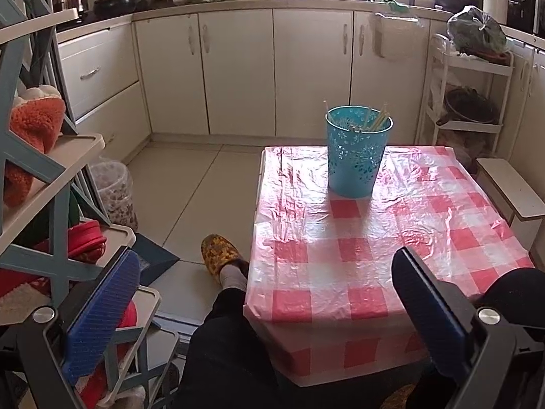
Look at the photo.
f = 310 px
nearer the camera? the white stool or the blue perforated holder
A. the blue perforated holder
B. the white stool
A. the blue perforated holder

which is nearer, the small bin or the red-and-white checked cloth
A. the red-and-white checked cloth
B. the small bin
A. the red-and-white checked cloth

Need the blue perforated holder's length.
A. 8 inches
B. 4 inches
A. 8 inches

